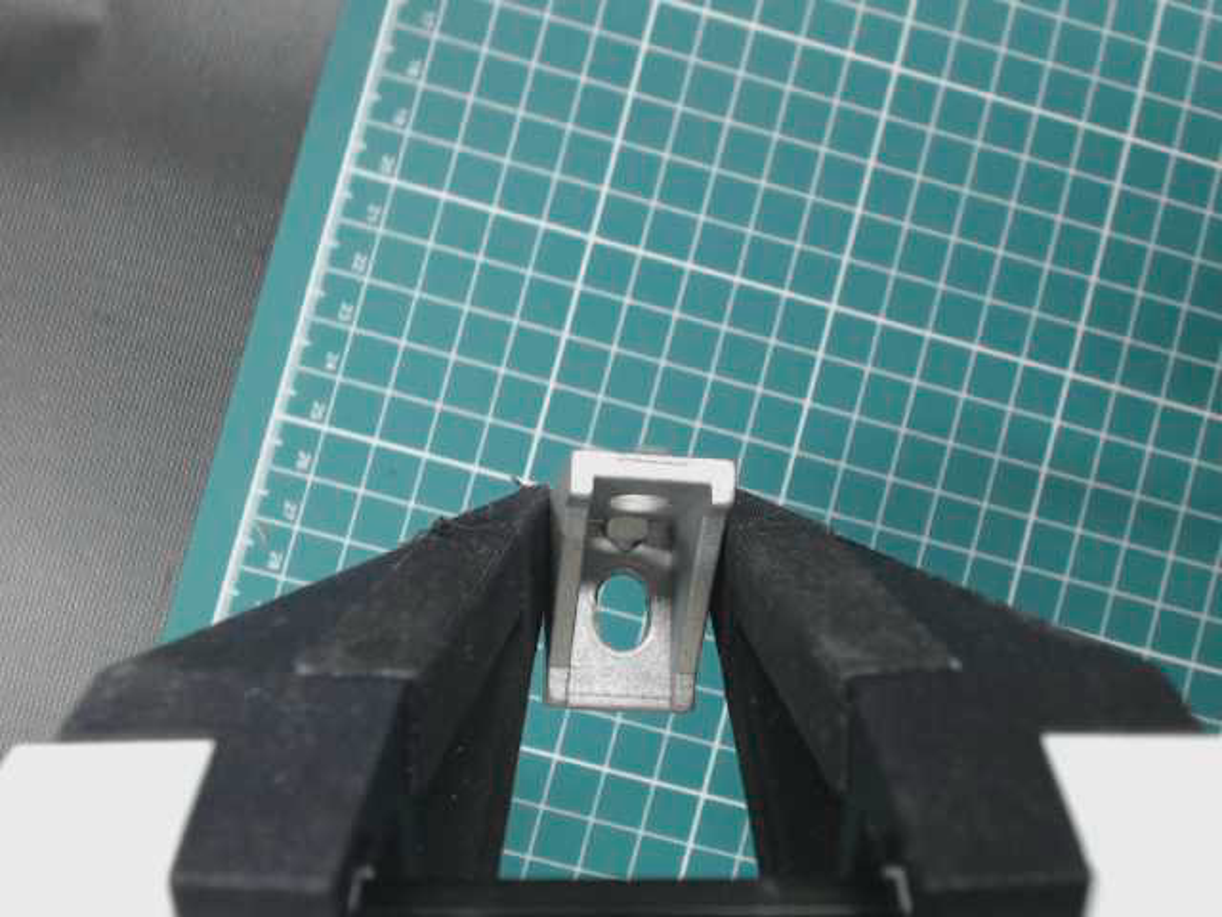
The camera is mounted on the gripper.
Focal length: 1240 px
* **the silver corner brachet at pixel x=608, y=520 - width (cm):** 2
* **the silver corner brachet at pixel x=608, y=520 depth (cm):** 15
